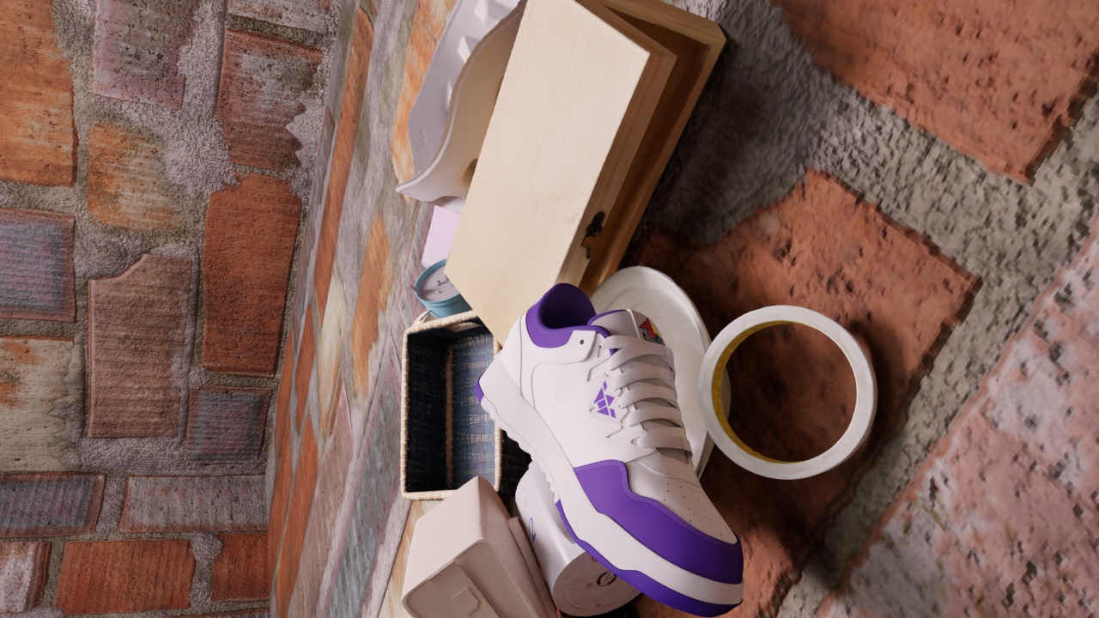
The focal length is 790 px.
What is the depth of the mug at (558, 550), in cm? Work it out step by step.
Edge pixels: (519, 482), (619, 608)
True span ≈ 12.4 cm
Span in pixels = √((619 - 519)² + (608 - 482)²) = 161 px
Distance = focal length · true span / span in pixels = 790 · 12.4 / 161 = 60.8 cm
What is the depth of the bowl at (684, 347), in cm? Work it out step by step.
Edge pixels: (602, 281), (710, 455)
True span ≈ 14.3 cm
Span in pixels = √((710 - 602)² + (455 - 281)²) = 205 px
Distance = focal length · true span / span in pixels = 790 · 14.3 / 205 = 55.1 cm
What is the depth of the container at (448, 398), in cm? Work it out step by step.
Edge pixels: (442, 317), (440, 500)
True span ≈ 19.1 cm
Span in pixels = √((442 - 440)² + (500 - 317)²) = 183 px
Distance = focal length · true span / span in pixels = 790 · 19.1 / 183 = 82.5 cm
